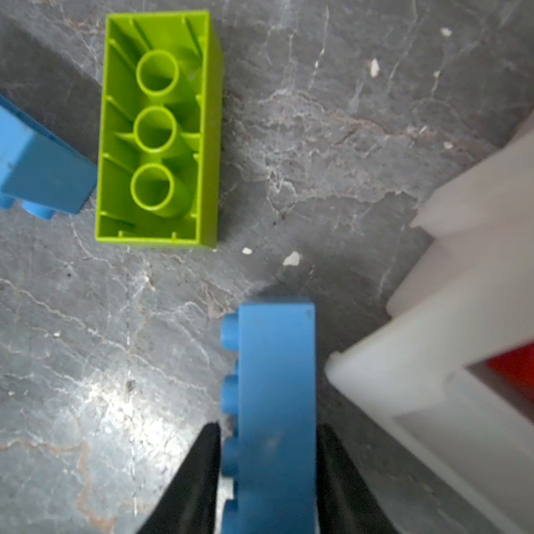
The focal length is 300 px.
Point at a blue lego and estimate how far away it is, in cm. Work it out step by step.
Position in the image: (270, 391)
Edges: (236, 417), (315, 417)
Size in pixels = 315 − 236 = 79 px
True size ≈ 1.9 cm
Depth = focal length × true size ÷ size in pixels = 300 × 1.9 ÷ 79 = 7.2 cm
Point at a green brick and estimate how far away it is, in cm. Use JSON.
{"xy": [160, 132], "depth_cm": 9.6}
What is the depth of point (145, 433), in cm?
10.9
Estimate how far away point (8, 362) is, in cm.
11.4
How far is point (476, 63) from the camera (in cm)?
10.3
